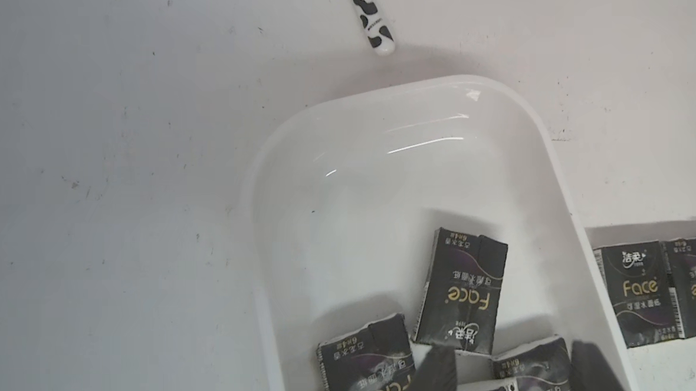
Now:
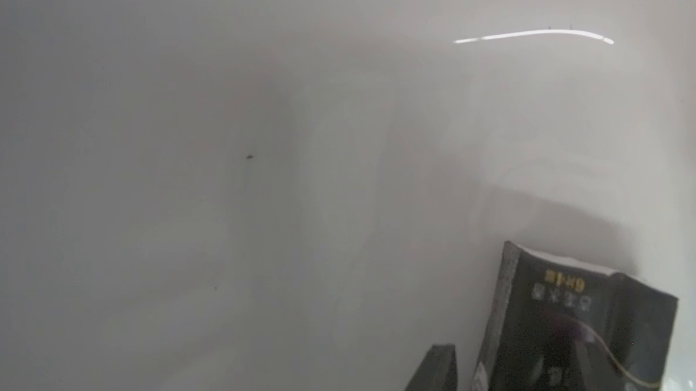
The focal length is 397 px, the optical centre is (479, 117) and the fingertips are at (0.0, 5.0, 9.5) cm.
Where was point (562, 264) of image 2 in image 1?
[457, 231]
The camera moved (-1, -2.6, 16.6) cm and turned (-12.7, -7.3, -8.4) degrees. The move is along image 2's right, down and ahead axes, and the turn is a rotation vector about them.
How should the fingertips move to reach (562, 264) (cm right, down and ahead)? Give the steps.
Match in image 1: (457, 231)
Lens distortion: small
With the camera's turn undone = (457, 231) rotated by (12.7, 7.3, 8.4) degrees = (498, 140)
Shift in y = 140 − 264 = -124 px
Pixels from centre = 140 − 117 = 23 px
Depth = (focal length × move down − pixels from centre × move ahead) / shift = (397 × (-2.6) − 23 × 16.6) / (-124) = (-1032.2 − 381.8) / (-124) = -1414 / (-124) = 11.4 cm
Right of the camera ≈ 2.4 cm
Down from the camera ≈ 3.9 cm
From the fingertips = (right, down, depth) − fingertips = (2.4, 3.9, 11.4) − (0.0, 5.0, 9.5) = (2.4, -1.1, 1.9) cm
Between the fingers? no
